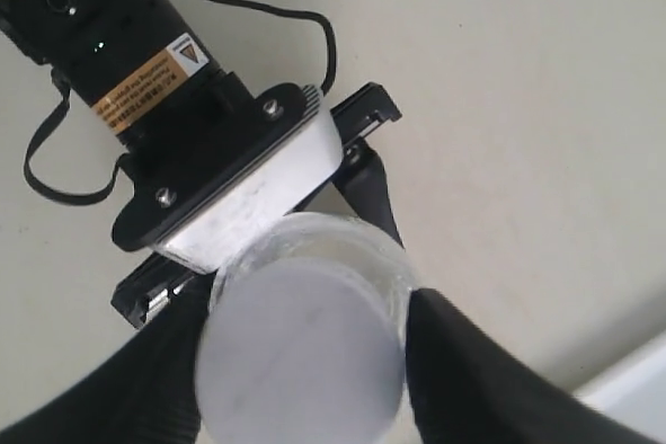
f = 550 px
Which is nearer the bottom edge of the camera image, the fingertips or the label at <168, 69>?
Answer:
The fingertips are nearer the bottom of the camera image than the label at <168, 69>.
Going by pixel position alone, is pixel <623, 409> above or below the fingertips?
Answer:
In the photo, pixel <623, 409> is below the fingertips.
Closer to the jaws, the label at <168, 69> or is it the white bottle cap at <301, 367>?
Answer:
The closer one is the white bottle cap.
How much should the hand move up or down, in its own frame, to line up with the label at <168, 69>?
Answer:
It's 3.4 cm up in the gripper's frame.
